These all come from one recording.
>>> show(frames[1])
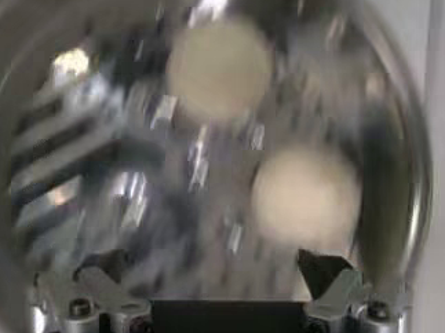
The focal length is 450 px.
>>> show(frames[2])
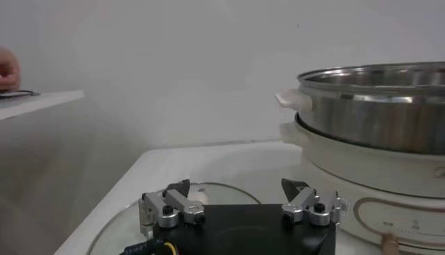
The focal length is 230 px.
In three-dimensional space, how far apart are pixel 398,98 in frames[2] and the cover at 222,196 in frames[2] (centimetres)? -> 32.6
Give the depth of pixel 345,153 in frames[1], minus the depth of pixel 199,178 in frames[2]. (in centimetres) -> -21.6
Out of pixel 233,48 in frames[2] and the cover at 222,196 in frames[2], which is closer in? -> cover at 222,196 in frames[2]
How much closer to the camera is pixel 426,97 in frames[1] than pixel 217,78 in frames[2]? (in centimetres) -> 9.1
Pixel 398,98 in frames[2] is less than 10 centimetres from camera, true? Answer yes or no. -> No
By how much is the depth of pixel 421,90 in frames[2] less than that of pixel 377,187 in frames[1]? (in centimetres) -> 8.3
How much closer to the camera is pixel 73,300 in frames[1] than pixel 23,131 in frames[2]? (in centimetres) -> 56.6
